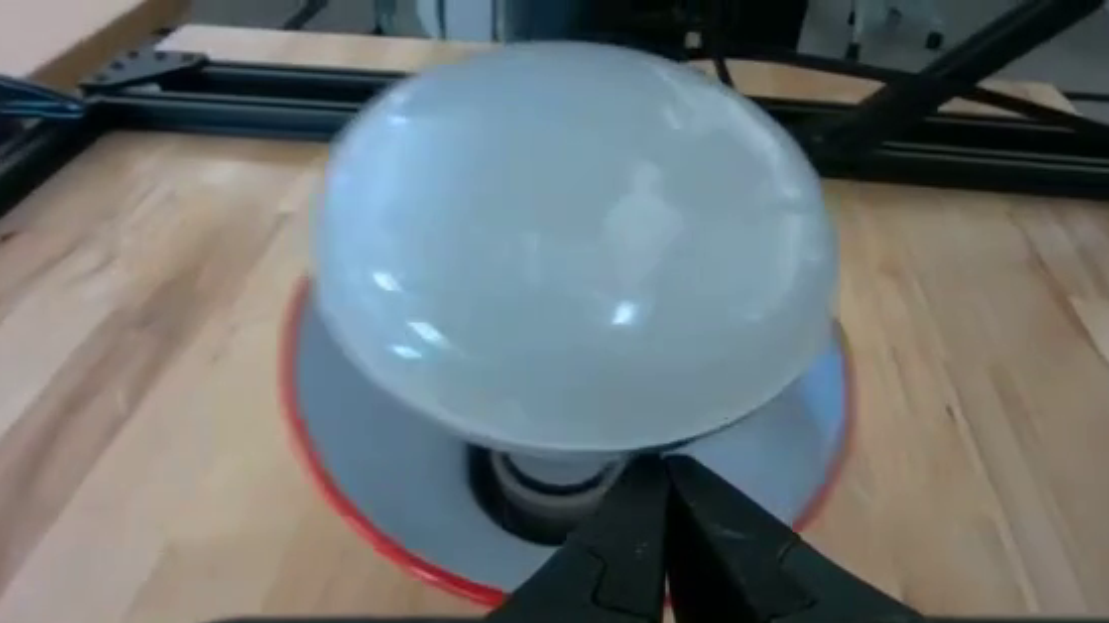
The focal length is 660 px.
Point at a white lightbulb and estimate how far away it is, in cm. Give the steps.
Location: (579, 240)
Opposite edges: (315, 247), (833, 247)
Size in pixels = 833 - 315 = 518 px
Physical size: about 9.0 cm
Depth = focal length * physical size / size in pixels = 660 * 9.0 / 518 = 11.5 cm
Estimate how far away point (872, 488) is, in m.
0.276
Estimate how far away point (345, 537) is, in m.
0.251
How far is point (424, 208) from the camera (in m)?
0.106
